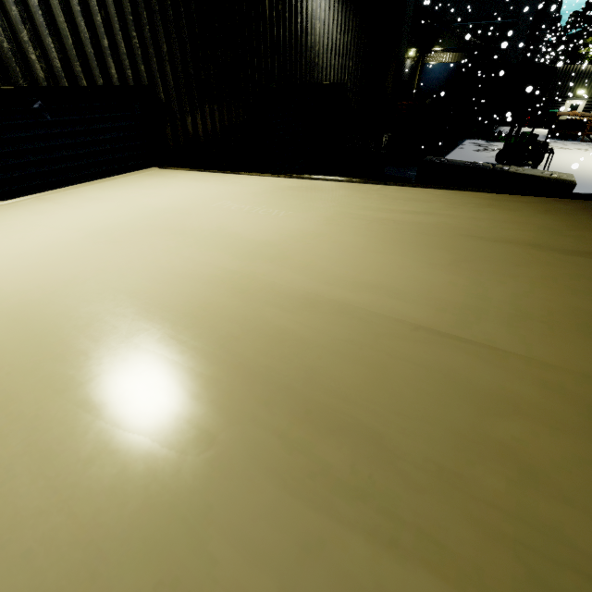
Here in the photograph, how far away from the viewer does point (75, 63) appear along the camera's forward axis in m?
2.73

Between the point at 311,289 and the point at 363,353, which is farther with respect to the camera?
the point at 311,289

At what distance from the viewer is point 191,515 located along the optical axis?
1.62 feet

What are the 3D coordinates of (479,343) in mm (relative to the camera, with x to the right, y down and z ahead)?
(482, 125, 777)

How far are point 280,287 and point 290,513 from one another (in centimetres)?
72

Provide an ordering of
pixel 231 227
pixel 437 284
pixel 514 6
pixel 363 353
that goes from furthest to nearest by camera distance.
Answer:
1. pixel 514 6
2. pixel 231 227
3. pixel 437 284
4. pixel 363 353

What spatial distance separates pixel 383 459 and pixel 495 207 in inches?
63.9

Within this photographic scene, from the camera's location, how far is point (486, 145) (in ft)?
71.9

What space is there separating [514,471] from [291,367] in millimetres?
475

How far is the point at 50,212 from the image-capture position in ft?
7.26

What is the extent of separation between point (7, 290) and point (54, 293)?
0.23 m

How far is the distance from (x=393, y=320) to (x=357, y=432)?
39cm

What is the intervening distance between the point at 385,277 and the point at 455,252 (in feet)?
1.22

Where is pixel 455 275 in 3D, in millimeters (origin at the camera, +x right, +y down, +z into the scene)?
(576, -75, 1068)

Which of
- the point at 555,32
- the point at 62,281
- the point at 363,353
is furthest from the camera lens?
the point at 555,32

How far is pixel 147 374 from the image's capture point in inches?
30.3

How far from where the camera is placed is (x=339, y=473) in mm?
534

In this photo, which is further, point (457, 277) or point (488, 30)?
point (488, 30)

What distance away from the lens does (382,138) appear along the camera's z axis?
9070 mm

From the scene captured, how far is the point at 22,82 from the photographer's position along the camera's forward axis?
2498 millimetres

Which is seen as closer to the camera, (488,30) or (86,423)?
(86,423)

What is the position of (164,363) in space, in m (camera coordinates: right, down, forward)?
(-0.36, 0.18, 0.80)

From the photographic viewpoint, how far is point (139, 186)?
278 cm
